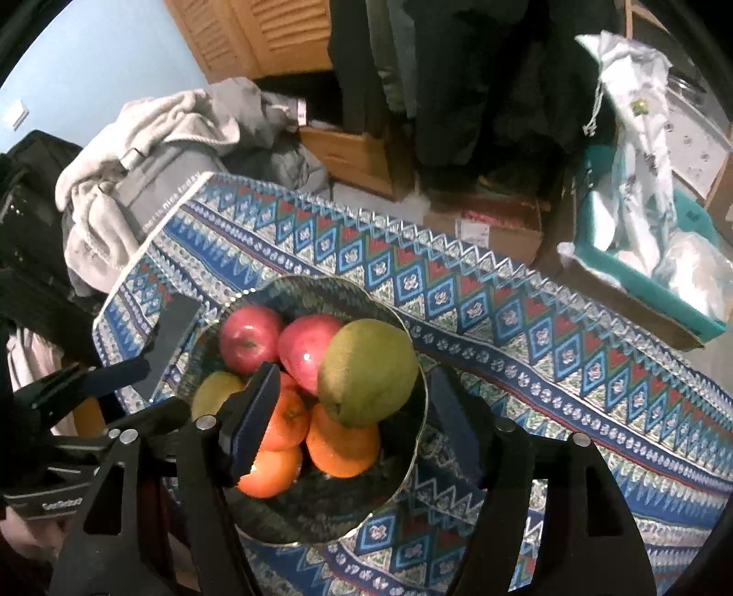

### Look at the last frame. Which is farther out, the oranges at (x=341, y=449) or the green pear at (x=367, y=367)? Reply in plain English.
The oranges is the farther one.

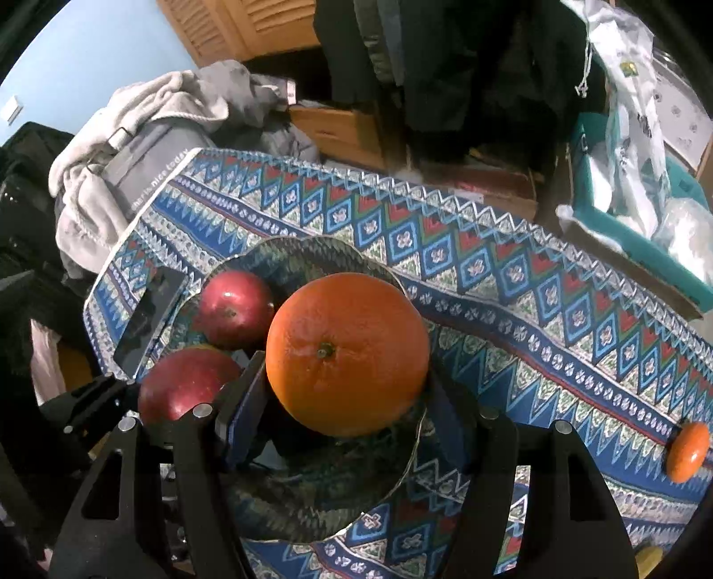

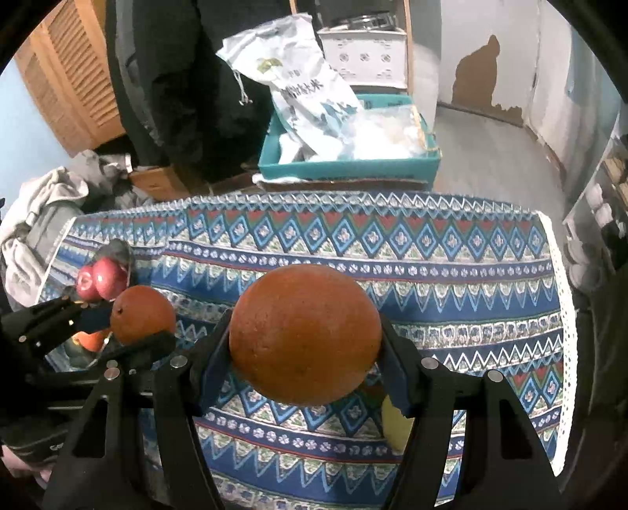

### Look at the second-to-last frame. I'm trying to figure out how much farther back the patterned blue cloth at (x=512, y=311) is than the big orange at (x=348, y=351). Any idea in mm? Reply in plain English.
It's 85 mm deeper.

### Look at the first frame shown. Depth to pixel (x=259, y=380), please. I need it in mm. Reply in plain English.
Pixel (x=259, y=380) sits about 98 mm away.

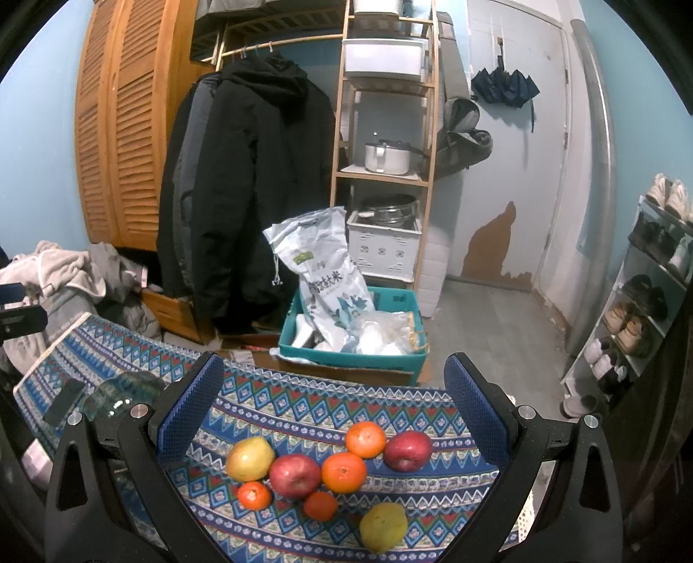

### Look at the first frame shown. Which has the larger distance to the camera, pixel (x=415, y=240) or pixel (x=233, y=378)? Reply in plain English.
Pixel (x=415, y=240).

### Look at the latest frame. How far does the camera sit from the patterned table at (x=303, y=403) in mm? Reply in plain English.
I'd say 445 mm.

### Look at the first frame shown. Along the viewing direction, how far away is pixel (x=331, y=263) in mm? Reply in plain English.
Looks like 315 mm.

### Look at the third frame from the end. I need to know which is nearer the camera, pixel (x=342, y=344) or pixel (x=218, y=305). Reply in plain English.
Closer: pixel (x=342, y=344)

